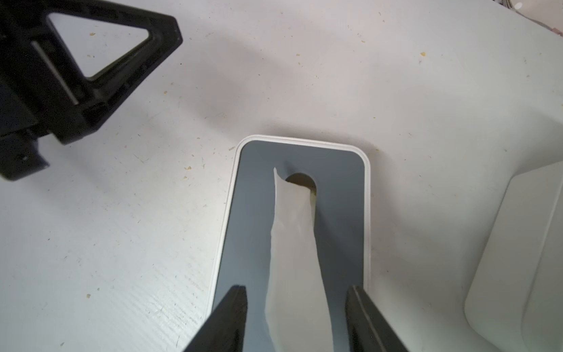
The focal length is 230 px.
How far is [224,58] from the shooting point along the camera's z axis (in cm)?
30.7

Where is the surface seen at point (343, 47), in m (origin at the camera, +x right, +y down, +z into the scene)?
(0.087, -0.169, 0.309)

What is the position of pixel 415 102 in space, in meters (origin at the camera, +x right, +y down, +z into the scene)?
(0.176, -0.090, 0.284)

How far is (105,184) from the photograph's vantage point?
26.6cm

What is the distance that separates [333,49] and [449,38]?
17.3 cm

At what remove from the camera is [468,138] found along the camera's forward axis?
0.27m

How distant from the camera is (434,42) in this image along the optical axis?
1.011ft

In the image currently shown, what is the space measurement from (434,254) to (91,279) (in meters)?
0.35

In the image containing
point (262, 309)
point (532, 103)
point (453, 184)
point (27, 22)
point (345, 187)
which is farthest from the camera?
point (532, 103)

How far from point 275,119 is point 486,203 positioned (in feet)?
0.86

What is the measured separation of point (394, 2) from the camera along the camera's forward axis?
0.33m

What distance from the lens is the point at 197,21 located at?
0.32m

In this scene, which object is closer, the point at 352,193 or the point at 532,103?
the point at 352,193

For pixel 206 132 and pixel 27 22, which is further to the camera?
pixel 206 132

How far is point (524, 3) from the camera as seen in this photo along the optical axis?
334 mm

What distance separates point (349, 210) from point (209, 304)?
12.8cm

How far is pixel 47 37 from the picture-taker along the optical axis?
0.11 metres

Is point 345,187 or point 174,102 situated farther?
point 174,102

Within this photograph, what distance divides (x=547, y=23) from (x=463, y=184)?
327 mm

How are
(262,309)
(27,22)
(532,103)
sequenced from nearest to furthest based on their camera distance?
(27,22), (262,309), (532,103)

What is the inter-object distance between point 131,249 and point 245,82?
0.22 meters

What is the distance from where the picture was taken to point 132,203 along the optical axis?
0.26 m

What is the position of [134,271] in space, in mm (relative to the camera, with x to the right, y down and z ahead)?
(-147, 89, 242)
